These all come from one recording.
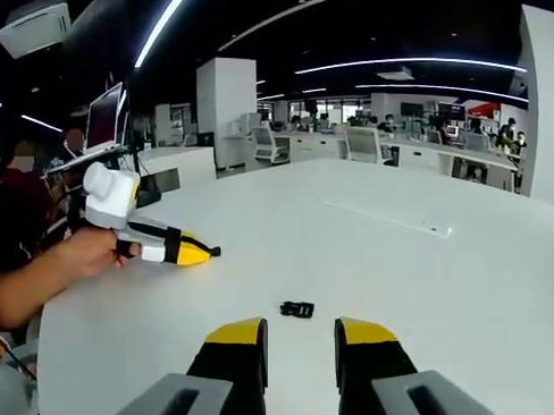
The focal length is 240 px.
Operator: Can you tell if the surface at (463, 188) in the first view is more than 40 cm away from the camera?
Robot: Yes
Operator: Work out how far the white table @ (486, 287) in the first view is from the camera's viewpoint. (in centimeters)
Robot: Around 20.2 cm
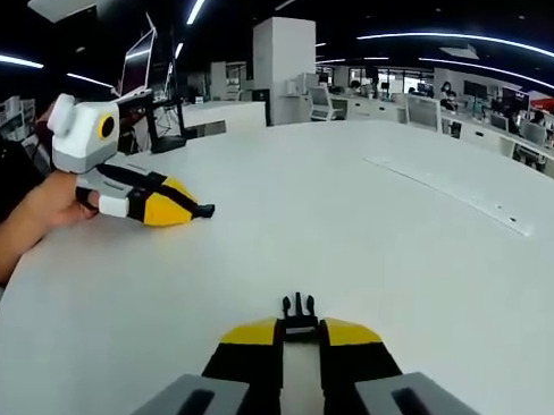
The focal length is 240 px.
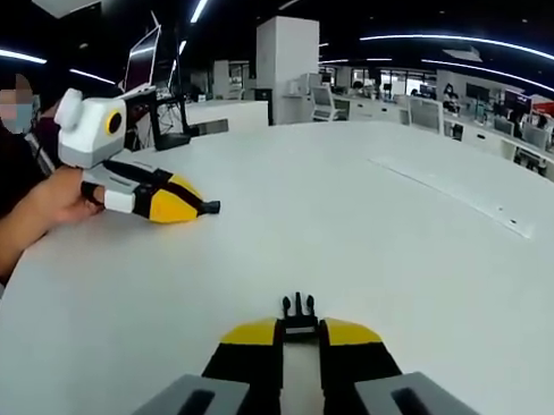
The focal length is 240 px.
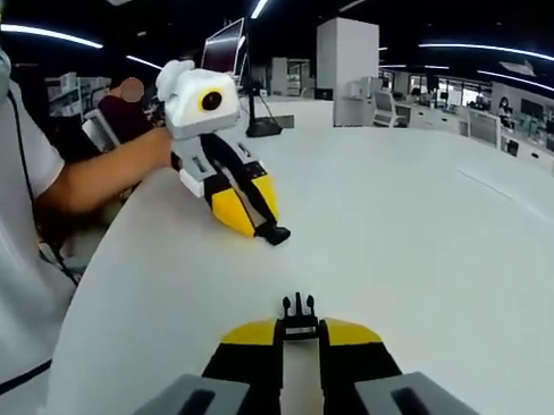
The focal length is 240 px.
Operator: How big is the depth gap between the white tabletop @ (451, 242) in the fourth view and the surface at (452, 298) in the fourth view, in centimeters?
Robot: Around 5.7 cm
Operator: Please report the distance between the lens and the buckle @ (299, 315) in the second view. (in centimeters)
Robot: Around 12.9 cm
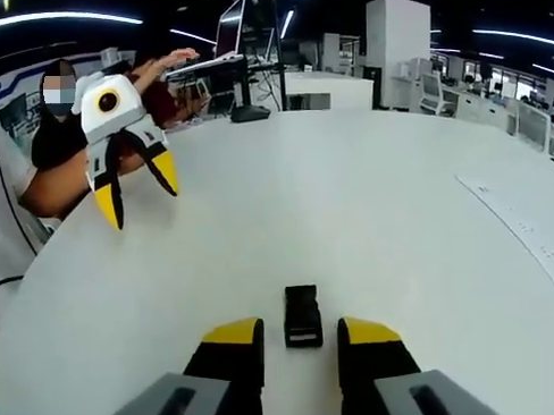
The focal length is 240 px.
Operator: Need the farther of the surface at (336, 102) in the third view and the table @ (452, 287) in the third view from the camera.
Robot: The surface at (336, 102) in the third view
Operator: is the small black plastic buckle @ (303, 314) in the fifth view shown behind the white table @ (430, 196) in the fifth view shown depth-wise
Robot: No
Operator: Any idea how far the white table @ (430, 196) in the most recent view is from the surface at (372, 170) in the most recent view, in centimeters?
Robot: Around 8.5 cm
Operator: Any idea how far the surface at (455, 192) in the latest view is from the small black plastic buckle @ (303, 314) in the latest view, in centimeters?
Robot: Around 24.4 cm
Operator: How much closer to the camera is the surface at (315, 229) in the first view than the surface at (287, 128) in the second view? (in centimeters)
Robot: 27.5 cm
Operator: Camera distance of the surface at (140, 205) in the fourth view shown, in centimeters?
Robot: Around 30.4 cm
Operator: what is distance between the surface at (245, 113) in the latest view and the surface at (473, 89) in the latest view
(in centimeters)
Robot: Around 413.1 cm
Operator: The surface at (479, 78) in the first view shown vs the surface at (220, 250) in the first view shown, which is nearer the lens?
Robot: The surface at (220, 250) in the first view shown
